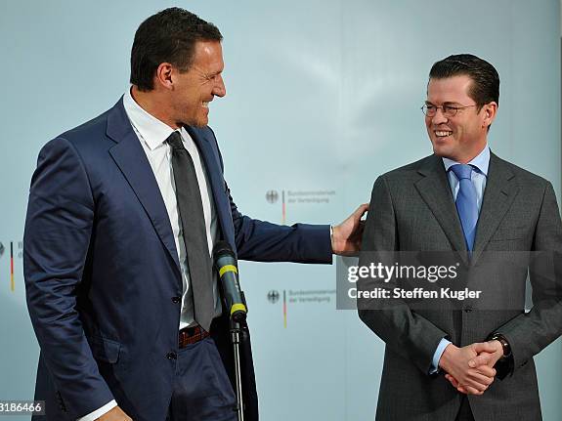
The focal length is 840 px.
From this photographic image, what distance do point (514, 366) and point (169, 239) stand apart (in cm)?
104

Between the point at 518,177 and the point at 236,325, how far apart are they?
1008 millimetres

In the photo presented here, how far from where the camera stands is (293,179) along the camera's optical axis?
4105 millimetres

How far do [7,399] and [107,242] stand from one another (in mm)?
1982

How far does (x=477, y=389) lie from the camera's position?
2353 mm

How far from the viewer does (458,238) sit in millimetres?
2435

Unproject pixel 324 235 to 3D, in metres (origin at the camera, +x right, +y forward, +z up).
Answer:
(0.15, 2.95, -0.09)

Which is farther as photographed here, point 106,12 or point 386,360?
point 106,12

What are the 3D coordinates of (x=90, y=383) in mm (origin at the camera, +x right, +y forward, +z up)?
(-491, 2163, -446)

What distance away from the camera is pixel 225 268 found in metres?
2.23

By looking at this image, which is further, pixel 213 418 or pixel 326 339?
pixel 326 339

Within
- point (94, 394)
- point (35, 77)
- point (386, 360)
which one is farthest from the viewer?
point (35, 77)

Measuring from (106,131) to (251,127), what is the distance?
1.76 m

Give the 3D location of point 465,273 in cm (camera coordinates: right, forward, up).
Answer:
(54, 245, -18)

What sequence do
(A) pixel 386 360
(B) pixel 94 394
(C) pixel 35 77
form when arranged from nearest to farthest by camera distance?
(B) pixel 94 394
(A) pixel 386 360
(C) pixel 35 77

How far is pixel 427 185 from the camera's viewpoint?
253 centimetres

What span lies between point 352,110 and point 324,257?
54.9 inches

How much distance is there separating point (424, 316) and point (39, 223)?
1.13 metres

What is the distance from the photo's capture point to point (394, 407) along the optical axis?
2.48 metres

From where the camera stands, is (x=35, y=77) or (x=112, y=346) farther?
(x=35, y=77)

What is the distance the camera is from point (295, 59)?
4.08m

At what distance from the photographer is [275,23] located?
4.05 m

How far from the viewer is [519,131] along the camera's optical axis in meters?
4.26
